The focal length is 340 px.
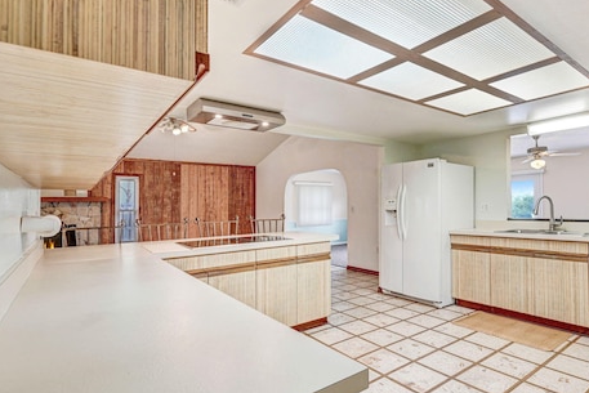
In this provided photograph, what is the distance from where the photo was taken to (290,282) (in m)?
3.06

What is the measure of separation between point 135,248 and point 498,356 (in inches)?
112

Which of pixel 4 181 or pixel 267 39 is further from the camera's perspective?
pixel 267 39

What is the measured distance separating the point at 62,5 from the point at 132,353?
642 millimetres

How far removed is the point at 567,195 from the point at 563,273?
513 centimetres

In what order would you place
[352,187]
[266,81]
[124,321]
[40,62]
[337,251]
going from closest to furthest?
[40,62] → [124,321] → [266,81] → [352,187] → [337,251]

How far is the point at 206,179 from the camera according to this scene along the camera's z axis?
26.6 ft

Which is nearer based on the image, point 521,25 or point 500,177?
point 521,25

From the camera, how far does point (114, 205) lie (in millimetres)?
7165

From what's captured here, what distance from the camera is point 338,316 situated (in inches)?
137

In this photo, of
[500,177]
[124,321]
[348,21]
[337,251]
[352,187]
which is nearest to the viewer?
[124,321]

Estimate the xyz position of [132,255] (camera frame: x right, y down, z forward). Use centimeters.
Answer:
(-99, 38, 228)

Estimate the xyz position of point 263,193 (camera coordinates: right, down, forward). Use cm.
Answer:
(-69, -5, 849)

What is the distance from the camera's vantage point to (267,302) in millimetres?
2913

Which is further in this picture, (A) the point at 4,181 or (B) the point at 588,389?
(B) the point at 588,389

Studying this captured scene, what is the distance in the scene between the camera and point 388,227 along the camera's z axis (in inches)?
166

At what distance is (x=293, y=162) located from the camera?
741 centimetres

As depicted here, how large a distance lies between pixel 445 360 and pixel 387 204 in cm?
217

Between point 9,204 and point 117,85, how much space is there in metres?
1.27

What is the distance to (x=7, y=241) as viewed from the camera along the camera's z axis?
1370mm

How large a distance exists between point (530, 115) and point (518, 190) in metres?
5.72

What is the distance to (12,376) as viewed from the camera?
68cm

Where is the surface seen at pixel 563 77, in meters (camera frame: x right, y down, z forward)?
(1.94, -0.85, 2.20)
